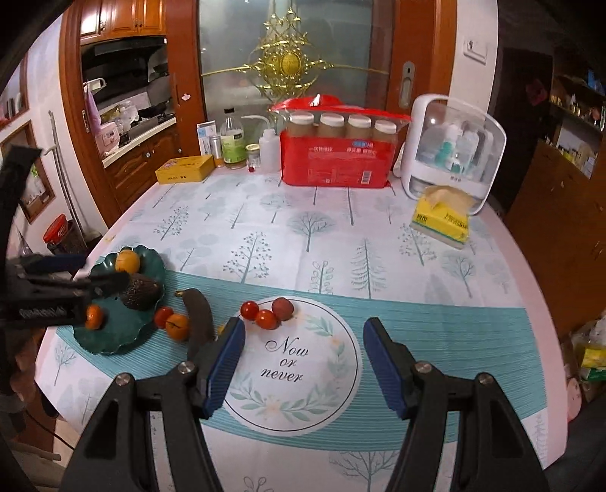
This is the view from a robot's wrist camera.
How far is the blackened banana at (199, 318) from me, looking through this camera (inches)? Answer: around 11.3 in
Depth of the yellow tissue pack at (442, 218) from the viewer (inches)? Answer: around 16.6 in
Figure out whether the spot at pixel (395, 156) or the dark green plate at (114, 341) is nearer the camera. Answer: the dark green plate at (114, 341)
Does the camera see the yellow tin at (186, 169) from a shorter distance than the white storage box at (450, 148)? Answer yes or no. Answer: no
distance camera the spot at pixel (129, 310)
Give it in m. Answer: around 0.310 m
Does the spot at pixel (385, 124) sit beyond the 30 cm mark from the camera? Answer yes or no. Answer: yes
